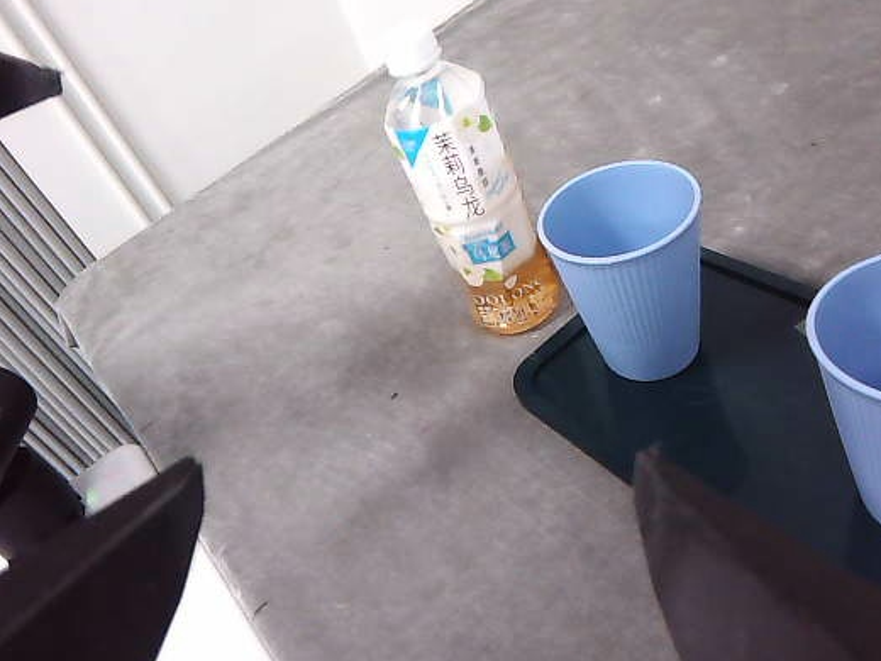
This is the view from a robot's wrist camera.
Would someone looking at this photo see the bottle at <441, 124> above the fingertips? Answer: Yes.
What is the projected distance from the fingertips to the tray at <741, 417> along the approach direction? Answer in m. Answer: Something like 0.25 m.
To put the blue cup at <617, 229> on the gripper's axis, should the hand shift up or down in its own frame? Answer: The gripper should go down.
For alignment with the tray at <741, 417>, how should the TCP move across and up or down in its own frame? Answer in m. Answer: Move 0.17 m to the right and 0.13 m down.
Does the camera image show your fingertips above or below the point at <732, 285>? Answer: In the camera image, the fingertips are below the point at <732, 285>.
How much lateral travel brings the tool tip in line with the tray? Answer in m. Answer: For the tray: 0.17 m to the right.
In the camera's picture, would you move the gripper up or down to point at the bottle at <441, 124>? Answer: Up, in the camera frame.
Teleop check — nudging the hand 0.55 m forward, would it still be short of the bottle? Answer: No
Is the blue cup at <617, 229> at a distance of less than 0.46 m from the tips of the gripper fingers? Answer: Yes
